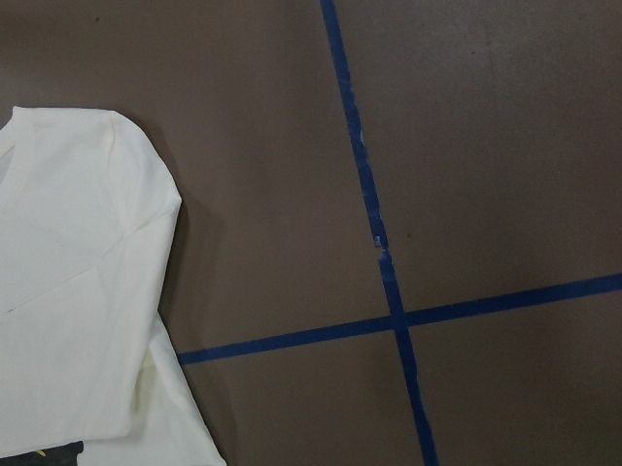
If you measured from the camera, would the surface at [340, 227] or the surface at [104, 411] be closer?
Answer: the surface at [340, 227]
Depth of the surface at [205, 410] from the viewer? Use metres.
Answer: 0.369 metres
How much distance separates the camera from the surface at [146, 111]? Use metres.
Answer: 0.396 metres
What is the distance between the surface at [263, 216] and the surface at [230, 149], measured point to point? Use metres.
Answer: 0.063 metres
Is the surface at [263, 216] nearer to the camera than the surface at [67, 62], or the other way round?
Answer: the surface at [263, 216]
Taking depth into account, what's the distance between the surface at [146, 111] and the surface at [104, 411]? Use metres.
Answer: 0.266 metres
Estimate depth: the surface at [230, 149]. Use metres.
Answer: 0.366 metres
